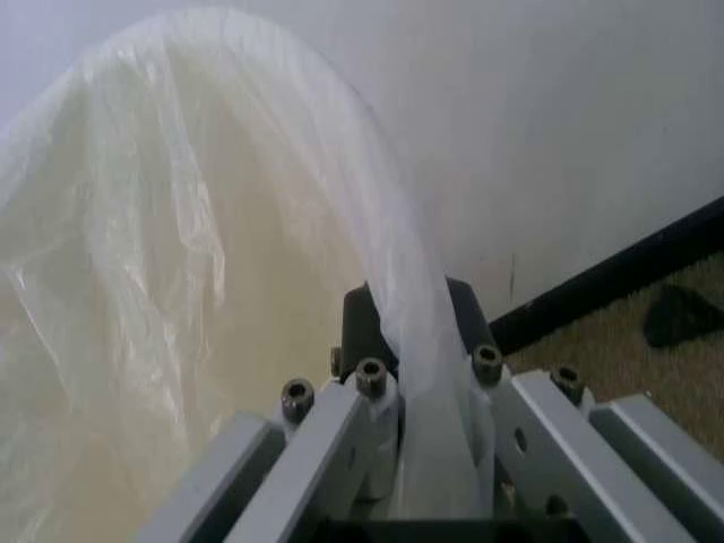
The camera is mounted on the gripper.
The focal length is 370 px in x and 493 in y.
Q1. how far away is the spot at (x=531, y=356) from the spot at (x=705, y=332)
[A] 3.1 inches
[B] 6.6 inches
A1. B

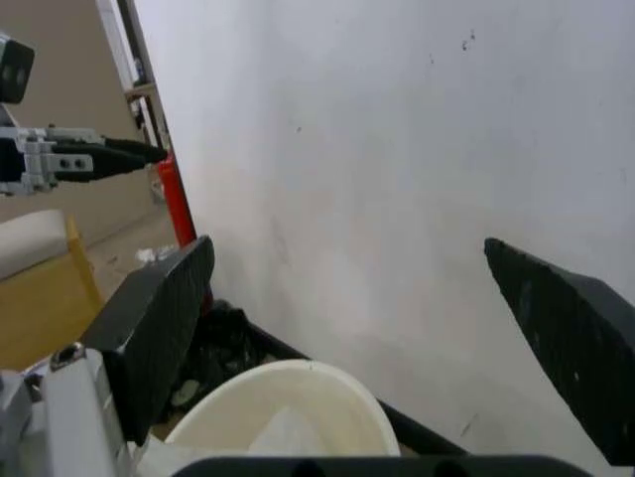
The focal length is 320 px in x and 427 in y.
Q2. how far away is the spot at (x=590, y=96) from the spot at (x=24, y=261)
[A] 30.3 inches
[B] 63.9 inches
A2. A

